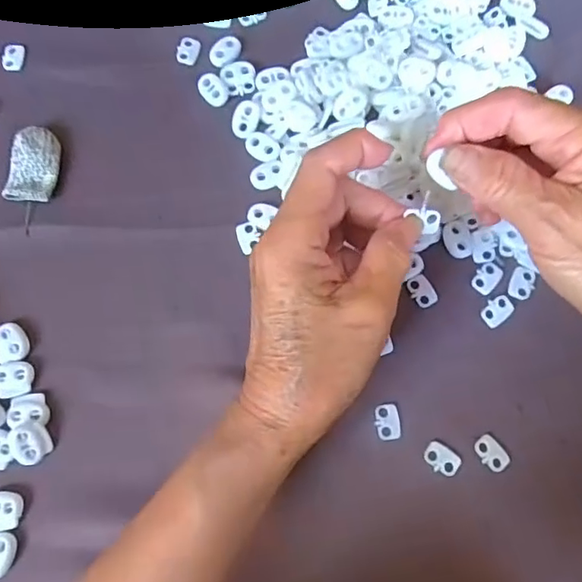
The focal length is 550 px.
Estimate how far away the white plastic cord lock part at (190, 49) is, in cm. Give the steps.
Edges: (192, 38), (183, 64)
True size ≈ 1.8 cm
Apparent size = √((192 − 183)² + (64 − 38)²) = 28 px
Distance = focal length × true size ÷ apparent size = 550 × 1.8 ÷ 28 = 35.4 cm
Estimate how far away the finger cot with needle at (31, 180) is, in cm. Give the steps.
Edges: (47, 128), (25, 234)
True size ≈ 6.5 cm
Apparent size = √((47 − 25)² + (234 − 128)²) = 108 px
Distance = focal length × true size ÷ apparent size = 550 × 6.5 ÷ 108 = 33.1 cm
